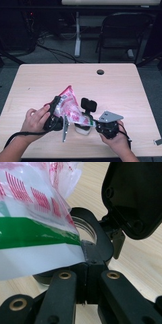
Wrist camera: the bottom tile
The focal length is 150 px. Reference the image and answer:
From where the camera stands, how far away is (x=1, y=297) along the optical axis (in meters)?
0.17

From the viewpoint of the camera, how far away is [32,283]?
0.609ft

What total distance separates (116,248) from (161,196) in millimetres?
82

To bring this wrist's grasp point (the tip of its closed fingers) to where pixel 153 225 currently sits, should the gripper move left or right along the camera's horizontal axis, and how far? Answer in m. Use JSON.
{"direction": "right", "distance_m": 0.051}

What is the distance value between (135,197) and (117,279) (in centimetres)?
7.5

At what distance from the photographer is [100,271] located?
81 mm

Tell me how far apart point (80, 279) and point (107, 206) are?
9.3 cm

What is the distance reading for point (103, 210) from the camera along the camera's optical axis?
293 millimetres

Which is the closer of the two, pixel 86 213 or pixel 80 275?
pixel 80 275

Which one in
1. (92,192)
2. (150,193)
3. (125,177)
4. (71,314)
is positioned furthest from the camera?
(92,192)

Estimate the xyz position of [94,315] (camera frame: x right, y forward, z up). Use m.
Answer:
(0.015, 0.169, -0.083)

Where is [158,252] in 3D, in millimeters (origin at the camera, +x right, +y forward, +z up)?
(118, 236, -15)

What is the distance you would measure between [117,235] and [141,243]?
0.12 metres

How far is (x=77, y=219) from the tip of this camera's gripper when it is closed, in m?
0.05

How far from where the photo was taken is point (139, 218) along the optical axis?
116 mm

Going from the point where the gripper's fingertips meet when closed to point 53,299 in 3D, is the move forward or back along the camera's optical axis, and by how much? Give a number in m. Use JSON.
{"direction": "back", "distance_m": 0.057}

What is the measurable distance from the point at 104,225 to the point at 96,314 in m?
0.10

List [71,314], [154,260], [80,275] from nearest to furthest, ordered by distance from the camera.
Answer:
[71,314]
[80,275]
[154,260]

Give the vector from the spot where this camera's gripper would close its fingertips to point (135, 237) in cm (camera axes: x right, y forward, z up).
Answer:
(4.5, 0.9, 1.1)

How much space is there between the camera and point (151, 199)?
0.10m

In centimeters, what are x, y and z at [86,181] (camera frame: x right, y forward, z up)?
(1.2, 36.1, 15.2)

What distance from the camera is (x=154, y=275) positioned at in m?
0.21

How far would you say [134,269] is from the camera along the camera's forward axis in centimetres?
21.3

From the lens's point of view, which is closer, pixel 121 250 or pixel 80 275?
pixel 80 275

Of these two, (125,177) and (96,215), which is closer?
(125,177)

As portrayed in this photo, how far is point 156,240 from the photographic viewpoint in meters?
0.25
